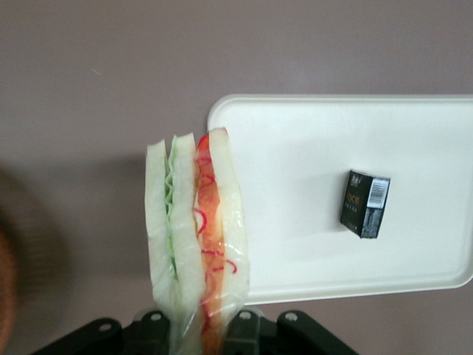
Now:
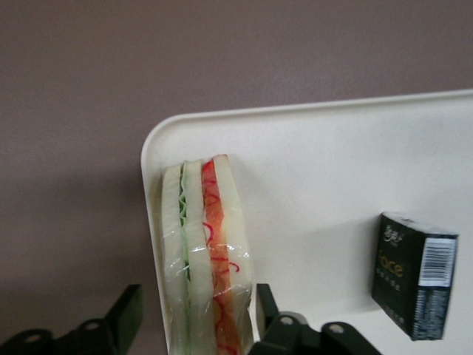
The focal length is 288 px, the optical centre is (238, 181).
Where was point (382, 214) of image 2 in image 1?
[351, 170]
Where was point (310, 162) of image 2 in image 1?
[310, 133]
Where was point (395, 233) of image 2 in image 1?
[357, 179]
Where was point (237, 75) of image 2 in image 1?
[269, 73]
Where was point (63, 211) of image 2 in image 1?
hidden
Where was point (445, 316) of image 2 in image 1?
[379, 225]
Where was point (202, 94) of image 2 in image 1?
[246, 84]
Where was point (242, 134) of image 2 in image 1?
[269, 112]
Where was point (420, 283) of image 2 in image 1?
[367, 205]
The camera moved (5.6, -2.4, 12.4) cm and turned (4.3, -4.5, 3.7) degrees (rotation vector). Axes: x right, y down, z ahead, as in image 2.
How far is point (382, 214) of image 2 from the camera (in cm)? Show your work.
Match in image 1: (351, 170)
Lens distortion: small
With the camera's turn undone = (351, 170) rotated by (-4.3, 4.5, -3.7) degrees = (378, 183)
Shift in y = 183 − 214 = -31 px
Pixels from centre = 183 − 181 = 2 px
Depth = (focal length × move down − pixels from centre × move ahead) / shift = (288 × (-2.4) − 2 × 12.4) / (-31) = (-691.2 − 24.8) / (-31) = -716 / (-31) = 23.1 cm
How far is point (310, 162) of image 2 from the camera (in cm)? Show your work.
Match in image 1: (310, 133)
Lens distortion: small
With the camera's turn undone = (310, 133) rotated by (-4.3, 4.5, -3.7) degrees = (331, 149)
Shift in x = 331 − 310 = 21 px
Pixels from centre = 331 − 238 = 93 px
Depth = (focal length × move right − pixels from centre × move ahead) / shift = (288 × 5.6 − 93 × 12.4) / 21 = (1612.8 − 1153.2) / 21 = 459.6 / 21 = 21.9 cm
